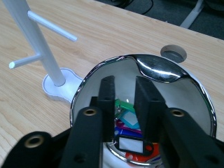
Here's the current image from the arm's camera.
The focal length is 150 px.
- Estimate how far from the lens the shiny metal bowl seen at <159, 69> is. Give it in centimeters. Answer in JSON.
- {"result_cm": 13.2}
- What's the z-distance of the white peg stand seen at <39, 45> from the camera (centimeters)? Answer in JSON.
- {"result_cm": 18.3}
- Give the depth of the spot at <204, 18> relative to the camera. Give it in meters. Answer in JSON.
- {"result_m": 1.327}
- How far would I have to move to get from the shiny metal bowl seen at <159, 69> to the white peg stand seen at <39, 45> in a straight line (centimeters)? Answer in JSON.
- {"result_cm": 14.3}
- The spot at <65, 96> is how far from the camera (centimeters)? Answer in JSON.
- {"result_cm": 24.1}
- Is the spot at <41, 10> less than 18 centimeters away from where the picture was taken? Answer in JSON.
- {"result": false}
